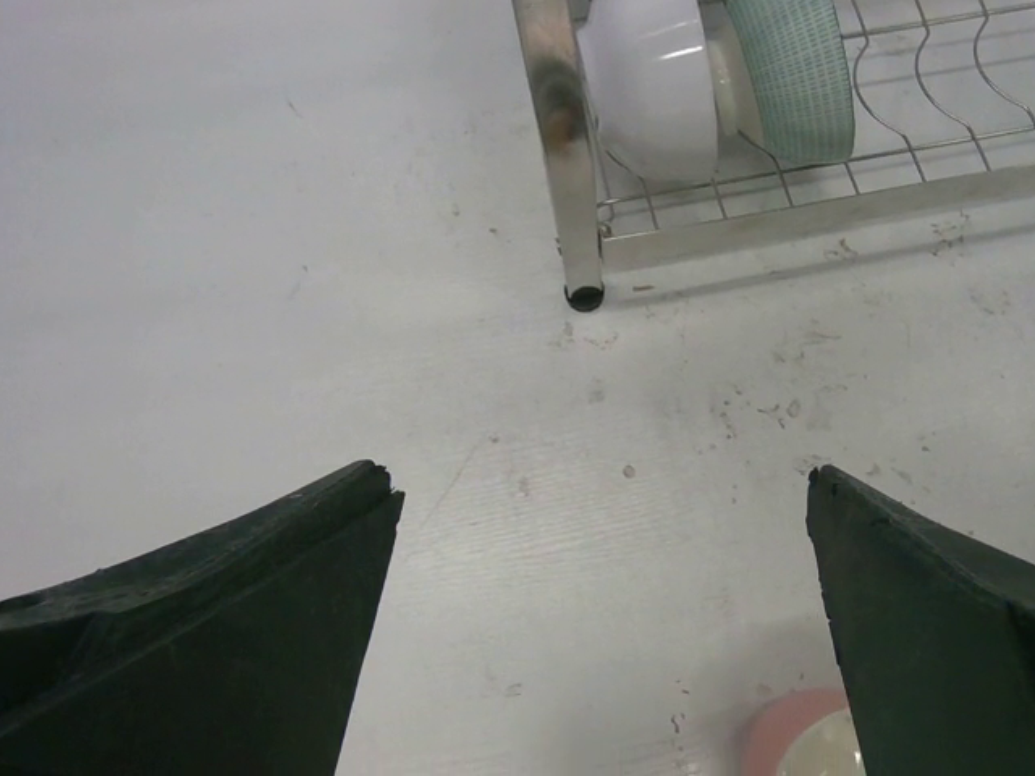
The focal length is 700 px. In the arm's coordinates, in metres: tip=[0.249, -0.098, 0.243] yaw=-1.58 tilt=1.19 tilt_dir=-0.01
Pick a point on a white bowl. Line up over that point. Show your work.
White bowl: pixel (641, 39)
Where the gripper would land: (603, 561)
Offset right in the picture ≈ 0.013 m
Offset up in the picture ≈ 0.214 m
Picture right, in the arm's axes = (cos(yaw), sin(yaw)) = (cos(-1.58), sin(-1.58)) = (-0.009, -1.000)
Picture up, in the arm's axes = (-sin(yaw), cos(yaw)) = (1.000, -0.009)
Move = offset right · picture right + offset up · picture up = 0.013 · (-0.009, -1.000) + 0.214 · (1.000, -0.009) = (0.214, -0.015) m
Target = tip + move = (0.249, -0.098) + (0.214, -0.015) = (0.463, -0.113) m
Distance to move = √(0.214² + (-0.015)²) = 0.215 m
Already lined up (within 0.02 m)? 0.215 ≥ 0.02, so no
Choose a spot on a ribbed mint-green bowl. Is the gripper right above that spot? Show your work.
Ribbed mint-green bowl: pixel (812, 65)
Where the gripper would land: (603, 561)
Offset right in the picture ≈ 0.091 m
Offset up in the picture ≈ 0.211 m
Picture right, in the arm's axes = (cos(yaw), sin(yaw)) = (cos(-1.58), sin(-1.58)) = (-0.009, -1.000)
Picture up, in the arm's axes = (-sin(yaw), cos(yaw)) = (1.000, -0.009)
Move = offset right · picture right + offset up · picture up = 0.091 · (-0.009, -1.000) + 0.211 · (1.000, -0.009) = (0.210, -0.093) m
Target = tip + move = (0.249, -0.098) + (0.210, -0.093) = (0.459, -0.191) m
Distance to move = √(0.210² + (-0.093)²) = 0.230 m
Lined up (within 0.02 m)? 0.230 ≥ 0.02, so no
